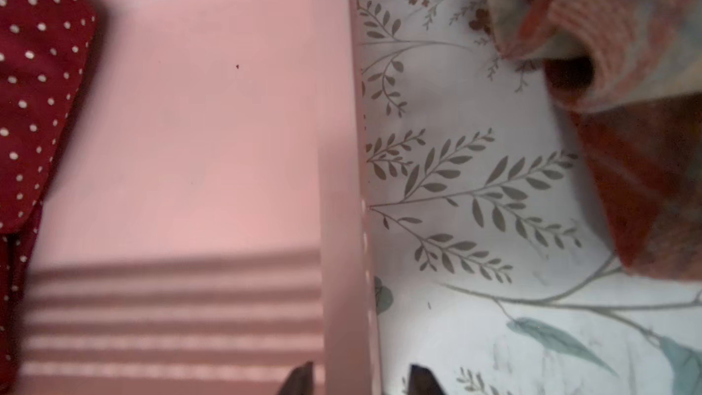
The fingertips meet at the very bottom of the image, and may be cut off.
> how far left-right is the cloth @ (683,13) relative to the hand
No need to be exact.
Right: 8 cm.
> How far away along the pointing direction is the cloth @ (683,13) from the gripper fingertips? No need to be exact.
3 cm.
